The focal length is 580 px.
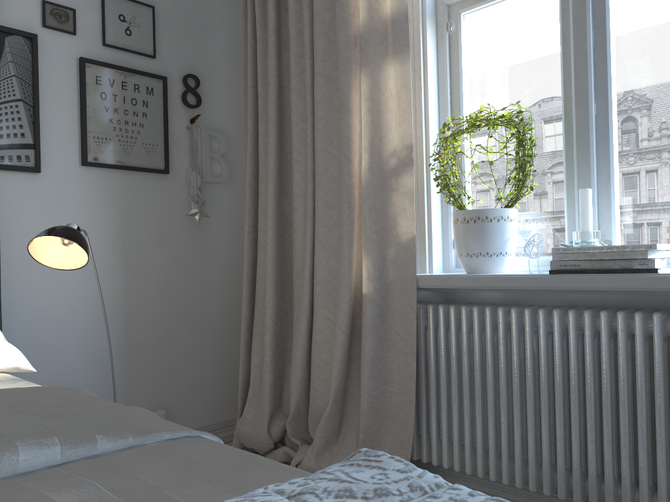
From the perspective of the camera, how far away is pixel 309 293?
7.08 feet

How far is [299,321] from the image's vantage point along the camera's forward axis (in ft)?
7.14

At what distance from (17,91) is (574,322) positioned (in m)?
2.00

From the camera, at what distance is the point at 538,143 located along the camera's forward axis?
196cm

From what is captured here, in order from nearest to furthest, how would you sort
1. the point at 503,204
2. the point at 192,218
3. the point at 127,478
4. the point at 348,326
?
the point at 127,478
the point at 503,204
the point at 348,326
the point at 192,218

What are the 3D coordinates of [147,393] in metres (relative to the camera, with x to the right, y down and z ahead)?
(-0.78, 0.55, 2.40)

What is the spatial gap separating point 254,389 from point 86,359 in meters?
0.65

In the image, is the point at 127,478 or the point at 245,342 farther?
the point at 245,342

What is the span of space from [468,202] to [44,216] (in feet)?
5.03

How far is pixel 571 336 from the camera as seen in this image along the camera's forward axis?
63.8 inches

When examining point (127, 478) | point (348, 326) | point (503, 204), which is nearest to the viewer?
point (127, 478)

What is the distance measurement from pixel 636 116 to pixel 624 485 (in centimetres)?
106

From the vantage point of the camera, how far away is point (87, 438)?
81 cm

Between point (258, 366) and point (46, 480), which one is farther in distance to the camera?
point (258, 366)

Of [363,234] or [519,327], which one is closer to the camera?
[519,327]

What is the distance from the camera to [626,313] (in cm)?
153

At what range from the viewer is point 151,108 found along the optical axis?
2.43 meters

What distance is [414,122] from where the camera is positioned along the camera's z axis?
2137 millimetres

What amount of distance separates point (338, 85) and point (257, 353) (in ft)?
3.54

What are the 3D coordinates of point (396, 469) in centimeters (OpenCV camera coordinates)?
(6, 20, 55)

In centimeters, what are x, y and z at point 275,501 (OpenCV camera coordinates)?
(-5, 20, 48)

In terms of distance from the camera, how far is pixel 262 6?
2414 mm

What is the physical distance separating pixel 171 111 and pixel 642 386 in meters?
2.05
